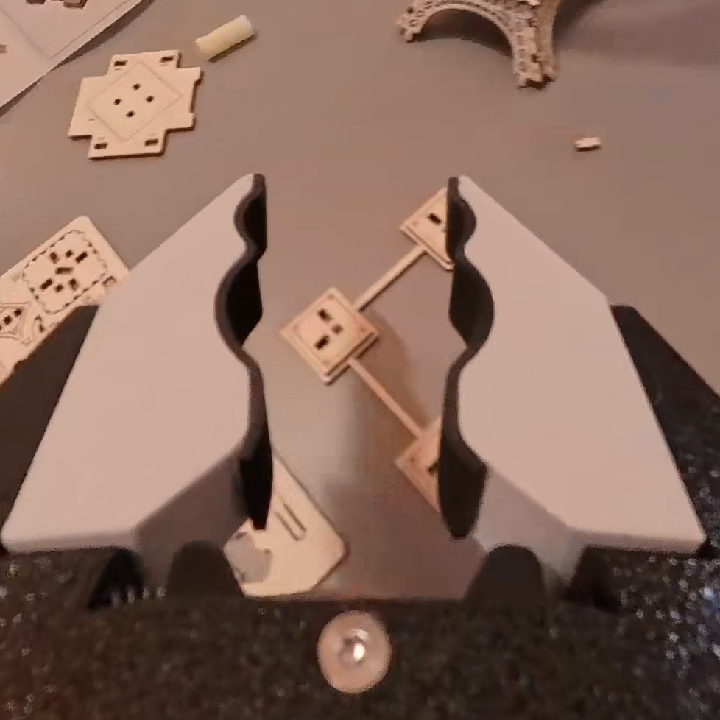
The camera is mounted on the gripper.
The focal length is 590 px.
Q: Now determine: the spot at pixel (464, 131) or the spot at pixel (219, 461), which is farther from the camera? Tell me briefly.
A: the spot at pixel (464, 131)
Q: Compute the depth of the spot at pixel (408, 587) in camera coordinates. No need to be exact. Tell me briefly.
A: Roughly 7 inches.
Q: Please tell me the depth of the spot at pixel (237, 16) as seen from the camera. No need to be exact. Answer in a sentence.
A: It's 10 inches away.
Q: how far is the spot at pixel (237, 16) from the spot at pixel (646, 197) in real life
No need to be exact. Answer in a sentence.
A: It comes to 8 inches.
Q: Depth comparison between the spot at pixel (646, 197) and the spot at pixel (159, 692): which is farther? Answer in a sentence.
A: The spot at pixel (646, 197) is more distant.
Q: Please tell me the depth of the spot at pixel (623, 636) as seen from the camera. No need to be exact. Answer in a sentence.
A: It's 2 inches away.
